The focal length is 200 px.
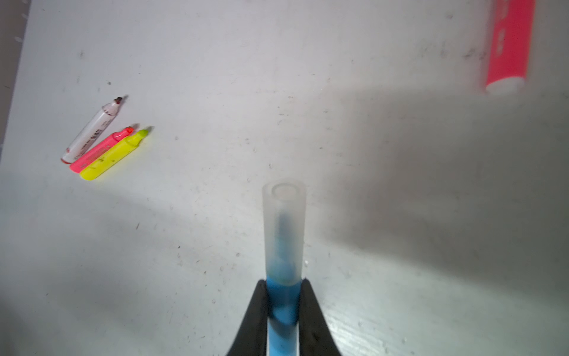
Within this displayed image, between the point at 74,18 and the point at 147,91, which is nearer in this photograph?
the point at 147,91

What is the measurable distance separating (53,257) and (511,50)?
1.721ft

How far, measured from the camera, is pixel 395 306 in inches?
5.14

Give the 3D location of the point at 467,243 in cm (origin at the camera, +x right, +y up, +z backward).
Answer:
(11.0, -3.8, -12.0)

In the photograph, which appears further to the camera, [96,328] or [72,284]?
[72,284]

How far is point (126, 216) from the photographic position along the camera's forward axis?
23.6 cm

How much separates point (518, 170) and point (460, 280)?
68 mm

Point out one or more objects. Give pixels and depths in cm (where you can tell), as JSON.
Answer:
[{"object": "frosted cap tube", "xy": [284, 222]}, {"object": "yellow marker", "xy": [113, 154], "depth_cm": 23.6}, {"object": "thicker white-barrelled marker", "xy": [92, 129], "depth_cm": 25.6}]

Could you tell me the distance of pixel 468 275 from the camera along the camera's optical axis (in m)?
0.118

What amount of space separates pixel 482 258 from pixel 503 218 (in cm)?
2.4

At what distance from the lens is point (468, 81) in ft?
0.412

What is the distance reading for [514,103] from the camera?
0.117 metres

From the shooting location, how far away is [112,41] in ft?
0.911

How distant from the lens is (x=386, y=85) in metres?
0.143

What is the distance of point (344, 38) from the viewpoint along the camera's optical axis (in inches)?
6.17

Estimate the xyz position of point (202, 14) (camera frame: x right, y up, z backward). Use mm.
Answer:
(-88, 163, -217)

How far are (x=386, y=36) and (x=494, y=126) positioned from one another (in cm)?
8.8

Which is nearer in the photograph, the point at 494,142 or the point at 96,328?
the point at 494,142
